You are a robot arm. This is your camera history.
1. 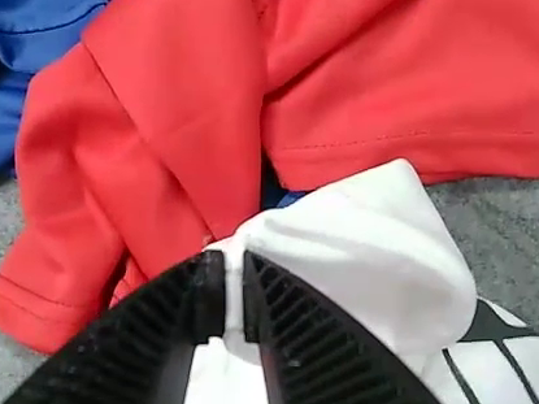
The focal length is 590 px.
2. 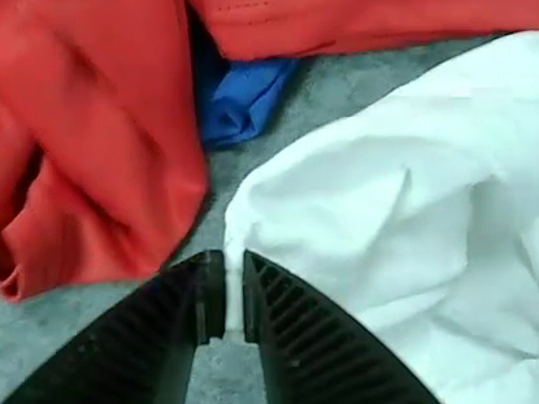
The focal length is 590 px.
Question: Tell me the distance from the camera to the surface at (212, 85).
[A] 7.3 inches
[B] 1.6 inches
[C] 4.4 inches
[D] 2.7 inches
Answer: A

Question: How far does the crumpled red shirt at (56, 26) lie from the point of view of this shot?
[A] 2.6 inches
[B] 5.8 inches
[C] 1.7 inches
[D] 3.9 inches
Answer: B

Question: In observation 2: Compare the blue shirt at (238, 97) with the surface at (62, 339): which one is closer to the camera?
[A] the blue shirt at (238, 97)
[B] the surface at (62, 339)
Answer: A

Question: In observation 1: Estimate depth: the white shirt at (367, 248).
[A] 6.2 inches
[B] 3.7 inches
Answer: A

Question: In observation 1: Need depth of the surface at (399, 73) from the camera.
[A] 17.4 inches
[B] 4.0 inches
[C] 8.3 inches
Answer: C

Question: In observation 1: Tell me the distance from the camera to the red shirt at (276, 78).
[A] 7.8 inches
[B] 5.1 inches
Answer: A

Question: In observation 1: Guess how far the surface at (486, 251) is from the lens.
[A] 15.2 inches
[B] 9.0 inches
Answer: B

